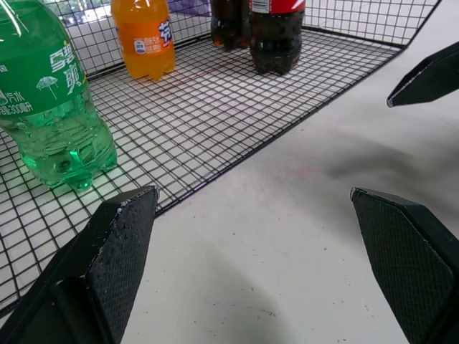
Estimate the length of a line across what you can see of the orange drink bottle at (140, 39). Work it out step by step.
Actual size ≈ 5.7 cm
Opposite edges: (120, 42), (172, 35)
Size in pixels = √((172 - 120)² + (42 - 35)²) = 52 px
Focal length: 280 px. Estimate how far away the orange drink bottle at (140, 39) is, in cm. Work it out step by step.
Distance from the camera = focal length × actual size / size in pixels = 280 × 5.7 / 52 = 30.7 cm
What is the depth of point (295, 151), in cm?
22.0
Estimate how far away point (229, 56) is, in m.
0.378
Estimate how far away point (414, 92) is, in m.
0.166
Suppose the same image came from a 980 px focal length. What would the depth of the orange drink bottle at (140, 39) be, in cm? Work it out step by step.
Distance from the camera = focal length × actual size / size in pixels = 980 × 5.7 / 52 = 107.4 cm
